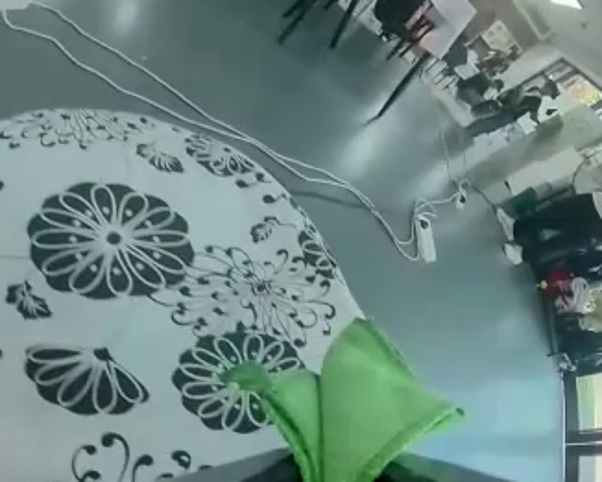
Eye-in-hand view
the spot at pixel (x=126, y=163) / the spot at pixel (x=540, y=361) distance (centimeters) ... 261.9
lens-to-spot at pixel (x=375, y=133) distance (centimeters) ... 138.4
distance from camera to the spot at pixel (x=540, y=361) (centimeters) ... 158.3
range to the spot at pixel (x=168, y=119) (centimeters) ... 76.5
the spot at pixel (x=346, y=244) depth (centimeters) ... 89.6
camera depth of the spot at pixel (x=451, y=381) (centimeters) ... 91.1
the spot at pixel (x=490, y=257) distance to camera (centimeters) ... 160.2
